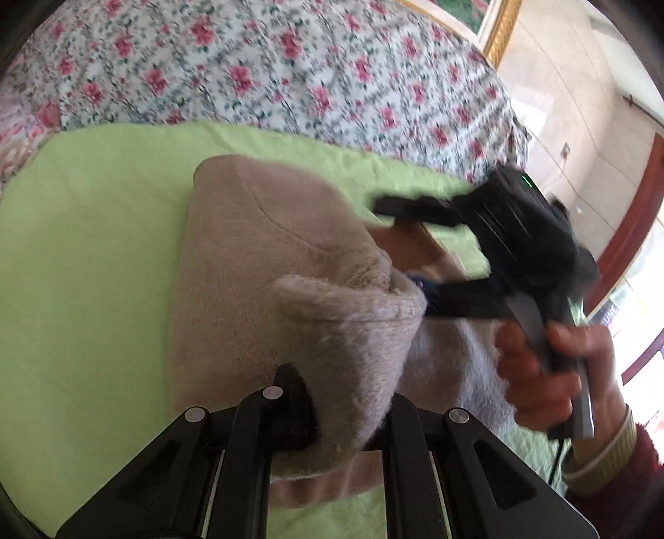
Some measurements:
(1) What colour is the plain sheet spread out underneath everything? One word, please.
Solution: Green
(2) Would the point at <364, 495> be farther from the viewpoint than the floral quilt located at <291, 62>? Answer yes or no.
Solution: no
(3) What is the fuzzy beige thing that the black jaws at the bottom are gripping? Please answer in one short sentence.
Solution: It is a piece of soft, fuzzy fabric, possibly a folded garment or blanket.
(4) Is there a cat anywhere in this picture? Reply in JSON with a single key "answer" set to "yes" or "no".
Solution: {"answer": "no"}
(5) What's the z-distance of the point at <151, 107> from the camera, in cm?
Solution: 27.4
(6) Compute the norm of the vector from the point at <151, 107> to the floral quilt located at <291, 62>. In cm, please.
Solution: 23.9
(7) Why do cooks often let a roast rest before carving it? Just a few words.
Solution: So it keeps its juices
